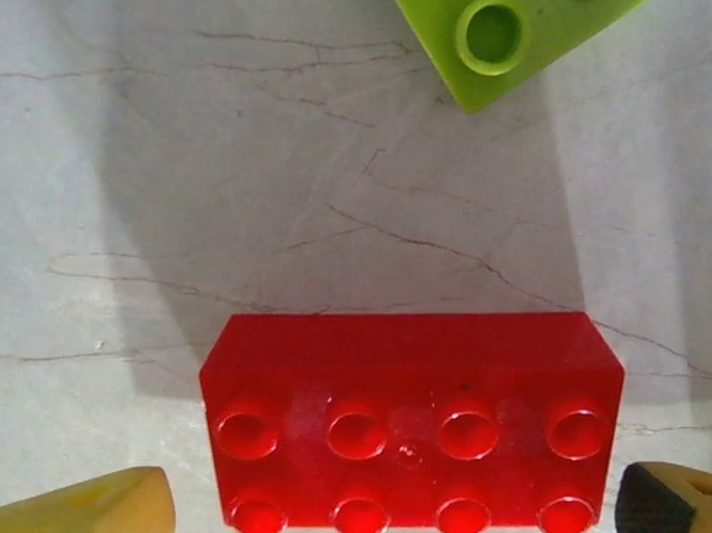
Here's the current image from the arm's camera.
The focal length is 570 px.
<question>Do I correct left or right to get aligned with the lime-green lego @ (496, 2)?</question>
<answer>Right.</answer>
